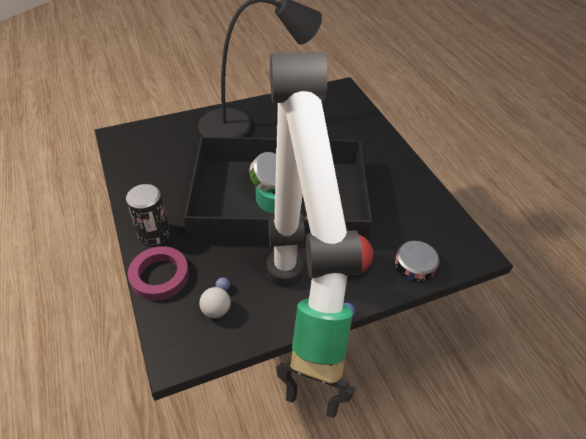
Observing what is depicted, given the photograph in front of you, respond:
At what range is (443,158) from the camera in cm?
219.0

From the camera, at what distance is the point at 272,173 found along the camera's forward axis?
3.448 feet

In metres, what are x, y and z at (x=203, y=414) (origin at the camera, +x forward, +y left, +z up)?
(1.406, 0.258, -0.562)

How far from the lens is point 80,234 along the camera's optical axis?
1838 millimetres

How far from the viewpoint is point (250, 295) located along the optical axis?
37.50 inches

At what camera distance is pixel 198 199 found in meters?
1.114

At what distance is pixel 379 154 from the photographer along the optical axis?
1244 mm

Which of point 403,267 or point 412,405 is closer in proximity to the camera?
point 403,267

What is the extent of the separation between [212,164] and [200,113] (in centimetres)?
21.9

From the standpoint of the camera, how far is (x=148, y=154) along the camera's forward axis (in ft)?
4.002

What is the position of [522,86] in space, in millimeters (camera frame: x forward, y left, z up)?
(2599, -1222, 708)

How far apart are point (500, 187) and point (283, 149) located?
167.1 centimetres

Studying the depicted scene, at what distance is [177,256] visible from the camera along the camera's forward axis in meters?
0.981

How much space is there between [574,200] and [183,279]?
1773mm

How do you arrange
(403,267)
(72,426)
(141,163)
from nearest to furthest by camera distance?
(403,267)
(141,163)
(72,426)

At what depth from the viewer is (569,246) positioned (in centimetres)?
186.7

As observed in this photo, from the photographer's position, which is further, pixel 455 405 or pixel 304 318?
pixel 455 405

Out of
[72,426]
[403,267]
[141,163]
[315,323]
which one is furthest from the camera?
[72,426]

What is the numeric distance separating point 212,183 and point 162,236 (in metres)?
0.198

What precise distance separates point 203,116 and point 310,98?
797 mm

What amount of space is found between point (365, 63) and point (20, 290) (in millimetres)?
2027

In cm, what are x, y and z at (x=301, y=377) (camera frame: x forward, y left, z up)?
(148.8, -2.6, -48.1)

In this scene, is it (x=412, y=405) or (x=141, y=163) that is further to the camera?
(x=412, y=405)
